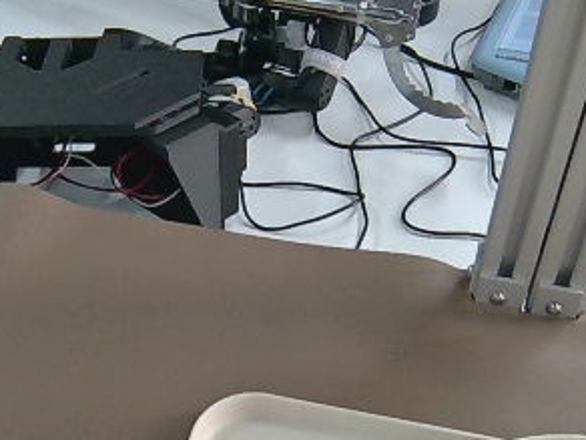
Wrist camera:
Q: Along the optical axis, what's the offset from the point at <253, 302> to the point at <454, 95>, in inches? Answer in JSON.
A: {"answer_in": 15}
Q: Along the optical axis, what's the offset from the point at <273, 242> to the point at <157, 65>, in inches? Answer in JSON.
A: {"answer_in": 5}
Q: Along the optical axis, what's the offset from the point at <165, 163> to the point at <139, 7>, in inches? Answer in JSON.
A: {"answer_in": 13}
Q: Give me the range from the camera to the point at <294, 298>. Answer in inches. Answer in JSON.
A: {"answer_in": 23}
